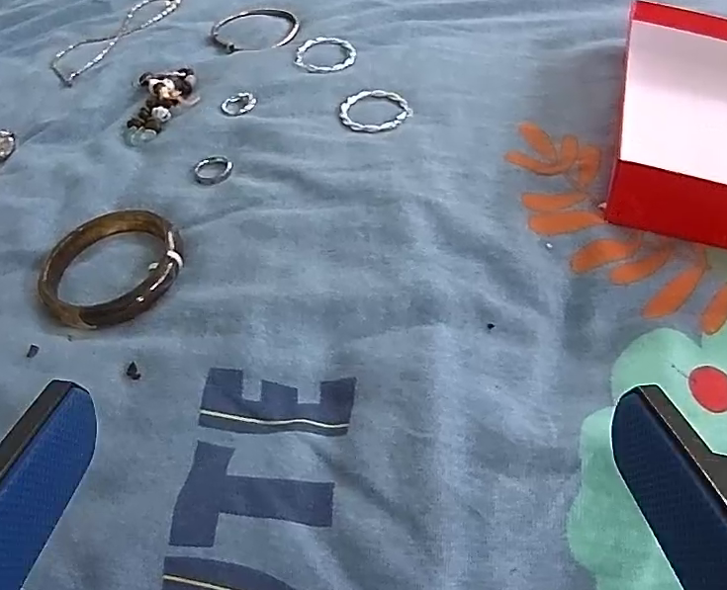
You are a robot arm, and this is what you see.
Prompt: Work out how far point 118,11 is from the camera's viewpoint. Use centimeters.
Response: 48.1 cm.

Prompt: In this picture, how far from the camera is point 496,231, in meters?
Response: 0.276 m.

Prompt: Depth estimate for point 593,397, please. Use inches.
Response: 8.7 in.

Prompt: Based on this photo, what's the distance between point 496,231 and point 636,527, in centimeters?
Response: 14.7 cm.

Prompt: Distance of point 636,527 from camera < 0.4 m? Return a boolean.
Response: True

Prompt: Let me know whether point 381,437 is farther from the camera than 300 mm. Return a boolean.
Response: False

